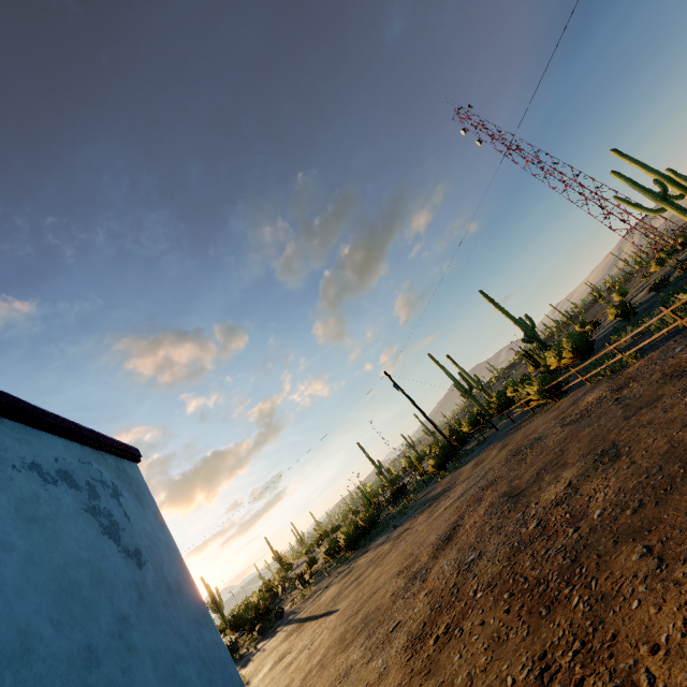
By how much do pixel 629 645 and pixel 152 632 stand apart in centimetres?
422

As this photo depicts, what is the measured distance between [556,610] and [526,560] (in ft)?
4.26

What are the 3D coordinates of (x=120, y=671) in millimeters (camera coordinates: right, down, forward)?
(-1793, 2640, 2766)

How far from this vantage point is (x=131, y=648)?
302 centimetres

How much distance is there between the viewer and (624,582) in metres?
3.23

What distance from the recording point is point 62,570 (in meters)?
2.87

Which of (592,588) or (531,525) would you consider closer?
(592,588)

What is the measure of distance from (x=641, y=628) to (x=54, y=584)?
465 cm

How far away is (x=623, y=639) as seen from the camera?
2.77 meters

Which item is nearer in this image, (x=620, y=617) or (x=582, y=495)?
(x=620, y=617)

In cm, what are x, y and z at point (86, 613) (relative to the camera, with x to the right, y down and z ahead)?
(-210, 221, 281)

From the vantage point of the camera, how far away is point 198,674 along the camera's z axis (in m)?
3.65

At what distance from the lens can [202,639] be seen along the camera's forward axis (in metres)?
4.16

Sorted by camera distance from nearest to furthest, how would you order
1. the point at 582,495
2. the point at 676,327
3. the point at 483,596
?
1. the point at 483,596
2. the point at 582,495
3. the point at 676,327

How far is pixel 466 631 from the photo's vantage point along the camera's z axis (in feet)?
15.2

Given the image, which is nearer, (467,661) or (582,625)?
(582,625)

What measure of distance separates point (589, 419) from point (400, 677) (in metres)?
7.72

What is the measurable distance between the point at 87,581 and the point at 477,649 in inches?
170

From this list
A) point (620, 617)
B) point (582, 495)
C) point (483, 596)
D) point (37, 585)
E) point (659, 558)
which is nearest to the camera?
point (37, 585)

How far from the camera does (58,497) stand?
3381mm

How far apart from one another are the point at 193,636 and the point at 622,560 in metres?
4.79

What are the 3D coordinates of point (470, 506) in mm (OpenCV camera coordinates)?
(3810, 4871, 10289)

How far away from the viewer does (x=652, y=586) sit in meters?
2.96
